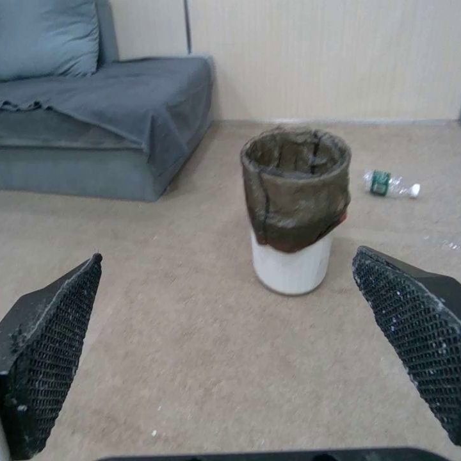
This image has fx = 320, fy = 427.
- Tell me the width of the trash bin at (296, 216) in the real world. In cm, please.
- 22.2 cm
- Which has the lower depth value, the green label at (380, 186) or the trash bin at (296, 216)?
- the trash bin
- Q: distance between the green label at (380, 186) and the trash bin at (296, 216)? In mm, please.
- 574 mm
